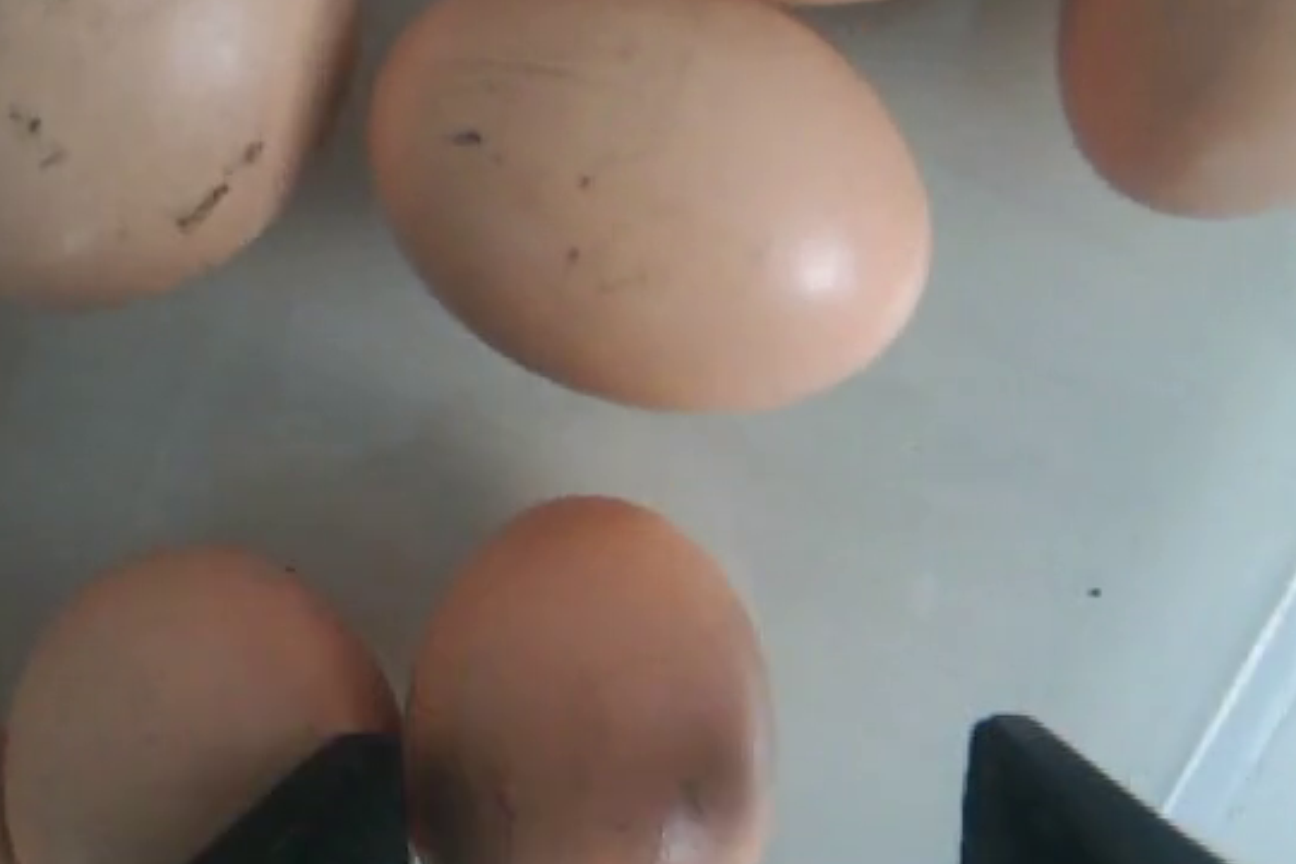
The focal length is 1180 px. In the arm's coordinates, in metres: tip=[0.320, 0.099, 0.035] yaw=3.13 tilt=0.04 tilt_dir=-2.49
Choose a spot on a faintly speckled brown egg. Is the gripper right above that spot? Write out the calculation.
Faintly speckled brown egg: at (198, 673)
Spot straight below the gripper: (681, 817)
Error right in the image: about -0.050 m
Error up in the image: about 0.011 m
Image right, in the arm's axes = (cos(yaw), sin(yaw)) = (cos(3.13), sin(3.13)) = (-1.000, 0.012)
Image up, in the arm's axes = (-sin(yaw), cos(yaw)) = (-0.012, -1.000)
Move = error right * image right + error up * image up = -0.050 * (-1.000, 0.012) + 0.011 * (-0.012, -1.000) = (0.050, -0.012) m
Goal = tip + move = (0.320, 0.099) + (0.050, -0.012) = (0.370, 0.087) m
Length of the move = sqrt(0.050^2 + (-0.012)^2) = 0.051 m
Lined up (within 0.02 m)? 0.051 >= 0.02, so no
